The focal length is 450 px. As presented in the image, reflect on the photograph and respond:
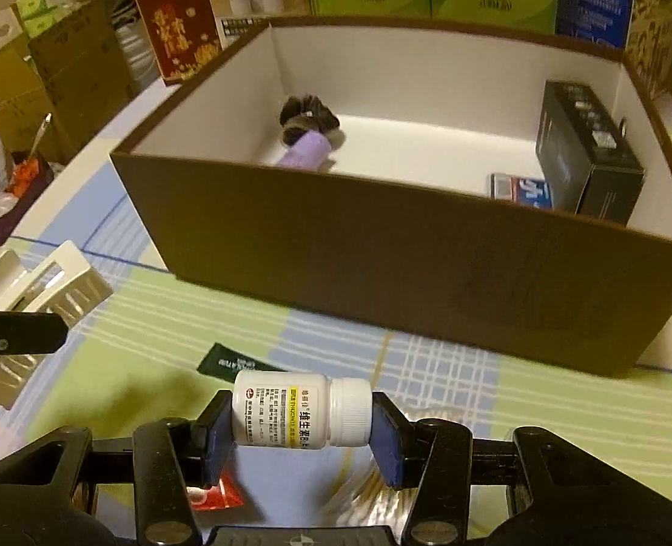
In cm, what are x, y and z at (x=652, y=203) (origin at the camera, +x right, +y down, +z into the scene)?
(20.0, -4.5, 22.9)

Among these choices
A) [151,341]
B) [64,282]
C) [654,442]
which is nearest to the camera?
[64,282]

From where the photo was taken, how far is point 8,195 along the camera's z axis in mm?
833

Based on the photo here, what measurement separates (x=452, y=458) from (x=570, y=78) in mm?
367

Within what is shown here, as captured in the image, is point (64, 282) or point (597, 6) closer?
point (64, 282)

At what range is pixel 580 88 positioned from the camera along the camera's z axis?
314 millimetres

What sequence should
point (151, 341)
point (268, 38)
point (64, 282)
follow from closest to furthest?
point (64, 282) → point (151, 341) → point (268, 38)

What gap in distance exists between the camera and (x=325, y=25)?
1.217 ft

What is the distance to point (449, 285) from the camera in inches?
9.11

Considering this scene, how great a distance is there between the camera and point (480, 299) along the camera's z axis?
0.755ft

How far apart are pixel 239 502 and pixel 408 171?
0.940ft

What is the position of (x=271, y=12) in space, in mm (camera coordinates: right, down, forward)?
(-68, -297, 448)

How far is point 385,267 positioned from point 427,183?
15.0 centimetres

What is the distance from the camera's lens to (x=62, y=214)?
1.320 ft

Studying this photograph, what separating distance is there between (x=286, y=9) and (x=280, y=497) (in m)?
0.470

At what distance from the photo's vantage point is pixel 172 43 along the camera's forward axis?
50.2 cm

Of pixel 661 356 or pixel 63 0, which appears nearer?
pixel 661 356

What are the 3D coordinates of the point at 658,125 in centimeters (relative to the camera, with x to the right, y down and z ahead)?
(21.0, -9.6, 22.5)

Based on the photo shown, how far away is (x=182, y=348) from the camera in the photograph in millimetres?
285

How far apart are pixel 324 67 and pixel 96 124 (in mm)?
991

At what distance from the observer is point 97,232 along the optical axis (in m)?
0.375

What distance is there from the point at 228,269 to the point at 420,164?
0.628ft

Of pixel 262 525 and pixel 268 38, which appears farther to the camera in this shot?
pixel 268 38
